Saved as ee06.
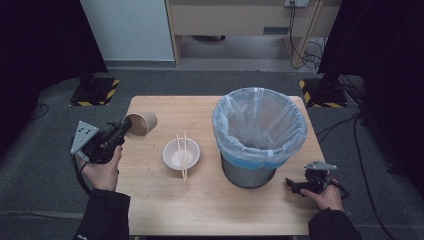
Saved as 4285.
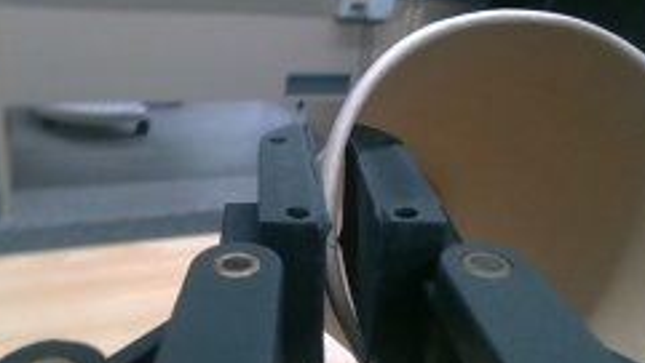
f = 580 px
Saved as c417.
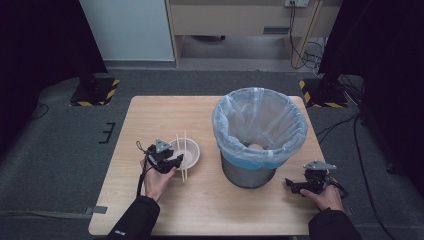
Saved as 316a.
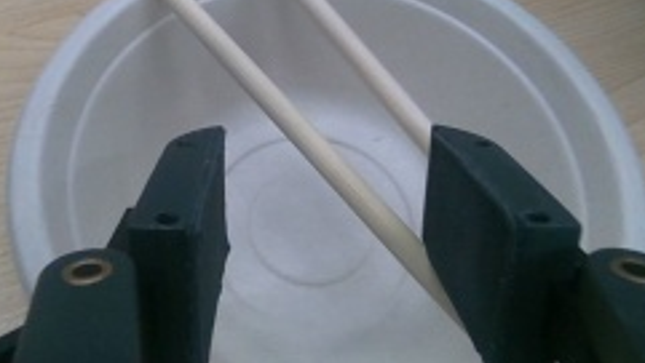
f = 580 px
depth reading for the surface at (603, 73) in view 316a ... 21 cm.
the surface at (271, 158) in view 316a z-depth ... 17 cm.
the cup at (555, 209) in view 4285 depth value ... 17 cm.
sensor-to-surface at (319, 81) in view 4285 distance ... 174 cm.
